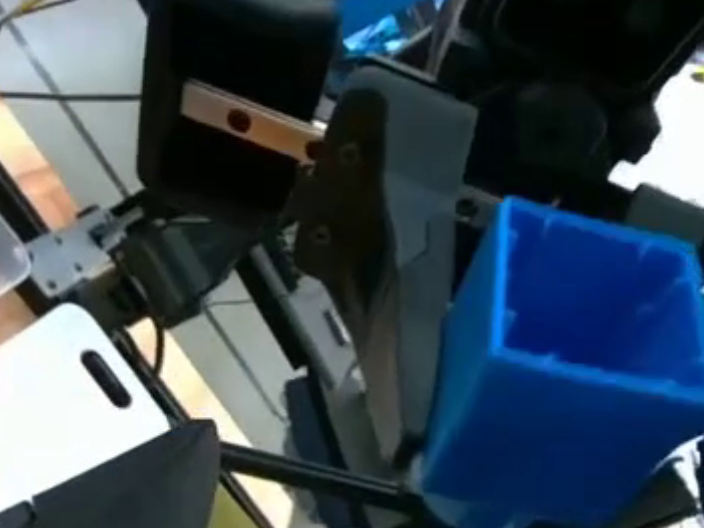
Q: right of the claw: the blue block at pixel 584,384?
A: yes
